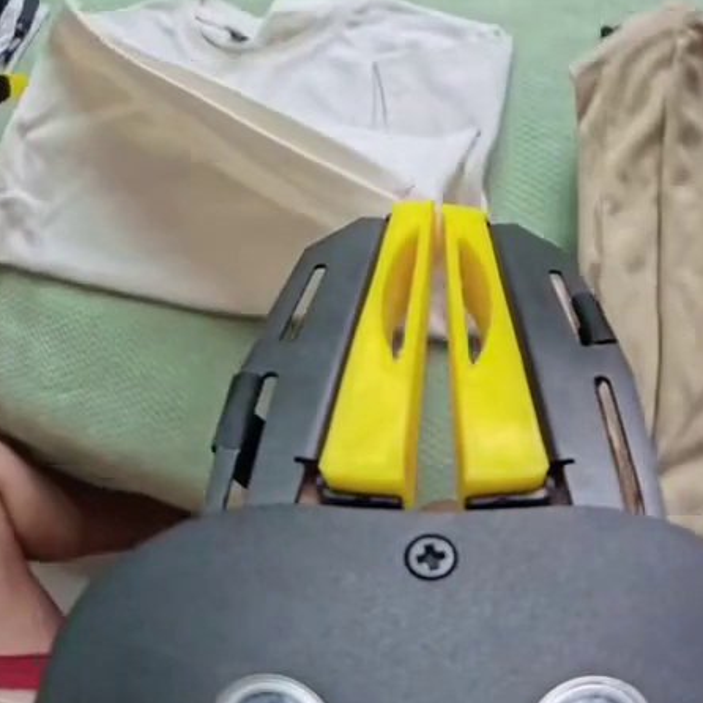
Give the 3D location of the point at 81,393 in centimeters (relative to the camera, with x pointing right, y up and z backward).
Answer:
(-23.2, -4.8, -35.7)

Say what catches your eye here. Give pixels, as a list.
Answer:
- shirt [240, 134]

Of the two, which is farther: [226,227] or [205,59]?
[205,59]

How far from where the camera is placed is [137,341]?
0.339 metres

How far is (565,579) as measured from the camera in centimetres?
4.8

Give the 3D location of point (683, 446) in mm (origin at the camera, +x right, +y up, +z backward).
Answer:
(167, -62, -191)

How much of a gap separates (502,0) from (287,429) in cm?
44.6

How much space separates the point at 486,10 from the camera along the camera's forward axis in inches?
12.44

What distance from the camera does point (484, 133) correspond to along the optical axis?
0.298 m

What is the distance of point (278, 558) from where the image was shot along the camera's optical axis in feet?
0.185

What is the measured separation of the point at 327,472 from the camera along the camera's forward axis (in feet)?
0.229

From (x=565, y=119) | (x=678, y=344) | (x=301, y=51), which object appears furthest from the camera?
(x=301, y=51)

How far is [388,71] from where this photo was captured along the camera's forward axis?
0.323 m

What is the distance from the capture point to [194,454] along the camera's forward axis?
32.9cm

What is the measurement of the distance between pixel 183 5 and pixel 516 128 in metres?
0.381

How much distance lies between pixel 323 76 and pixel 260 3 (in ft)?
0.436

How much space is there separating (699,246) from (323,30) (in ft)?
1.193

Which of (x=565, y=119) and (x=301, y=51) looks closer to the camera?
(x=565, y=119)
